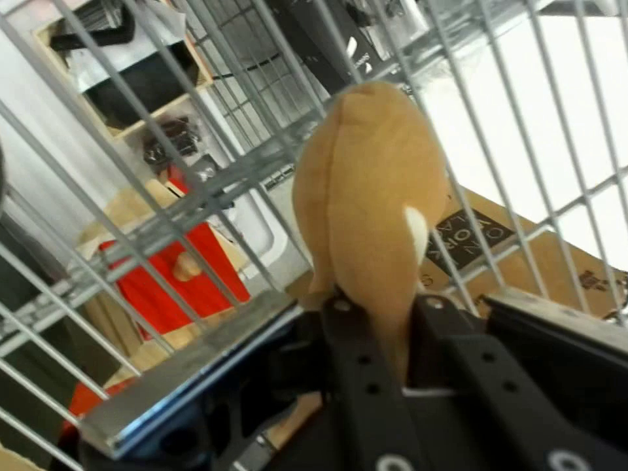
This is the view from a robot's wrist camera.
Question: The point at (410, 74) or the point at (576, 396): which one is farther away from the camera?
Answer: point at (410, 74)

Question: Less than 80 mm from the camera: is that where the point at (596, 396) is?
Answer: No.

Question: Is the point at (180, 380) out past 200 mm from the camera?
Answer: No.

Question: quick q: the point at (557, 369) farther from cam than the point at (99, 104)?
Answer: No.

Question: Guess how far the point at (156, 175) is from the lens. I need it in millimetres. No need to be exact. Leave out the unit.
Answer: 556

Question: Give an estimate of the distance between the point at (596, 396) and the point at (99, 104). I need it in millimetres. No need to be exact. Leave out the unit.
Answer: 527

